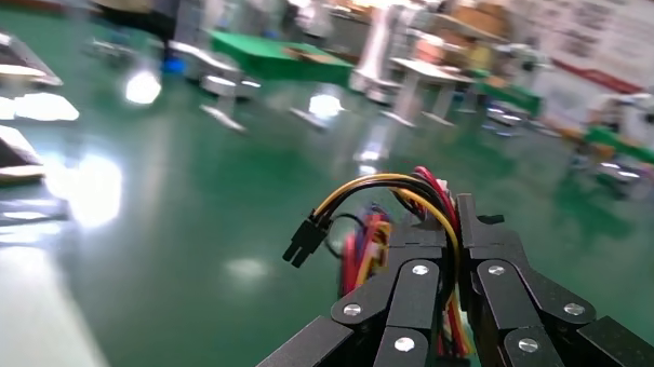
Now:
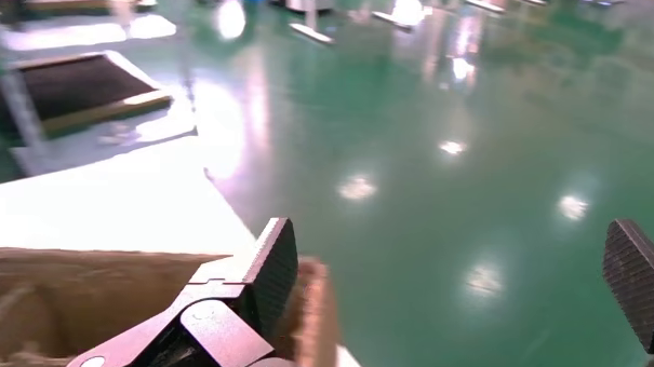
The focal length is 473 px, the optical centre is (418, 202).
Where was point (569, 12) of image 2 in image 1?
[472, 136]
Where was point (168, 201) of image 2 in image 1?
[12, 311]
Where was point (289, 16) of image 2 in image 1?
[203, 97]
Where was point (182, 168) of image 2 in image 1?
[39, 273]
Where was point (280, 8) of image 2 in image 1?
[196, 87]
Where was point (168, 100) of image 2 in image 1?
[45, 177]
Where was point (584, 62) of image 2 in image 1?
[482, 182]
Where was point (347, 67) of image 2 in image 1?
[254, 158]
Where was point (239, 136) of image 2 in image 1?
[121, 215]
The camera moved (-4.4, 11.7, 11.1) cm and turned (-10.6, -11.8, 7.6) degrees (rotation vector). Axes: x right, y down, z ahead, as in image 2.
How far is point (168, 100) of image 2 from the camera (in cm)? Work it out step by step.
In image 1: (45, 177)
Lens distortion: small
Without the rotation = (45, 177) rotated by (10.6, 11.8, -7.6) degrees = (173, 135)
Shift in y = 135 - 100 = 35 px
Pixels from centre = 135 - 202 = -67 px
Depth = (focal length * move down - pixels from centre * move ahead) / shift = (473 * 11.7 - (-67) * 11.1) / 35 = (5534.1 - (-743.7)) / 35 = 6277.8 / 35 = 179.4 cm
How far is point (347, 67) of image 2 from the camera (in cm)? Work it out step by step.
In image 1: (254, 158)
Lens distortion: small
Without the rotation = (254, 158) rotated by (10.6, 11.8, -7.6) degrees = (344, 87)
Shift in y = 87 - 67 = 20 px
Pixels from centre = 87 - 202 = -115 px
Depth = (focal length * move down - pixels from centre * move ahead) / shift = (473 * 11.7 - (-115) * 11.1) / 20 = (5534.1 - (-1276.5)) / 20 = 6810.6 / 20 = 340.5 cm
